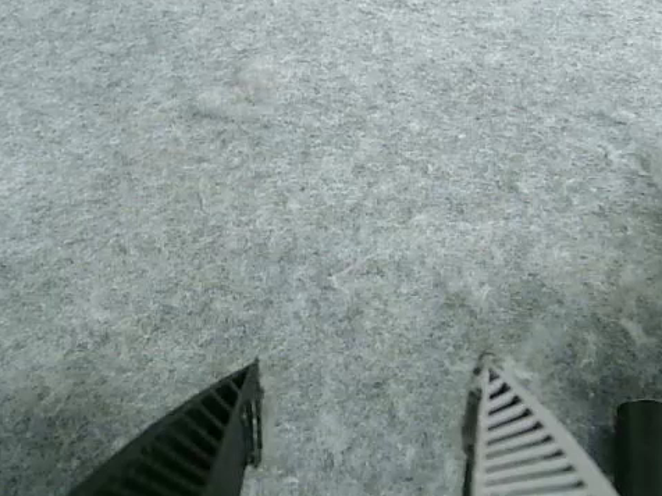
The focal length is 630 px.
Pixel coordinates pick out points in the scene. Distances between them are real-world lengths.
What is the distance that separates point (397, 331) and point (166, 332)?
0.270 ft

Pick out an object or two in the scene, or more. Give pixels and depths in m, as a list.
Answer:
- spare sleeve [650, 459]: 0.184 m

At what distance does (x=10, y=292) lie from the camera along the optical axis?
22.9cm

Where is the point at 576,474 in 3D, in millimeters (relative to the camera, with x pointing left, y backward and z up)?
(-34, -88, -32)

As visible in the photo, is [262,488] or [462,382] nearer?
[262,488]

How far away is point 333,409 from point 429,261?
0.237 feet

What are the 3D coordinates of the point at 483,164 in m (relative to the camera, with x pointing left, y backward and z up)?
(-0.066, -0.279, 0.036)

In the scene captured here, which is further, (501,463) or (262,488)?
(262,488)

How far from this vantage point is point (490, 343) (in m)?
0.221

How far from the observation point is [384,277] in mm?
238

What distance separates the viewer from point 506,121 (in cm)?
29.8

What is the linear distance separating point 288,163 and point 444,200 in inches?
2.72

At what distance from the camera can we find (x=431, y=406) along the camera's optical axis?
0.205 metres

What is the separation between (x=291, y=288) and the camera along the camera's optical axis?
9.21 inches

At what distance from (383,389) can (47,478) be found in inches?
4.30

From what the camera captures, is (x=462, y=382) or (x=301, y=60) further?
(x=301, y=60)

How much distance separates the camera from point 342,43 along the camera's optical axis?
0.334 meters

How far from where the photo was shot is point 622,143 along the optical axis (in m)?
0.290
